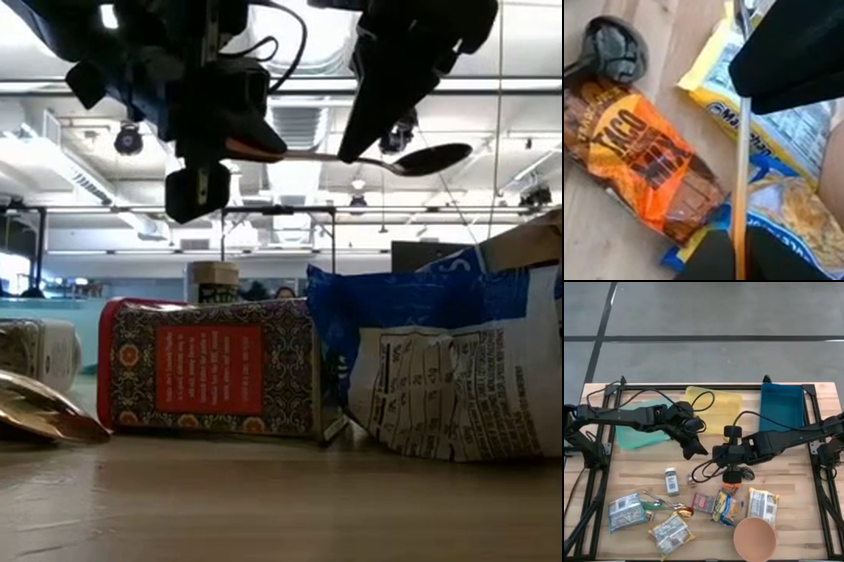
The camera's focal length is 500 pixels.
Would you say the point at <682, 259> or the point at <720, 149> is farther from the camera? point at <720, 149>
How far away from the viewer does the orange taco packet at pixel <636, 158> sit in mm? 288
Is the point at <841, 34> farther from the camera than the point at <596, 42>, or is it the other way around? point at <596, 42>
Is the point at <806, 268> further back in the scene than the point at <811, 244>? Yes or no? no
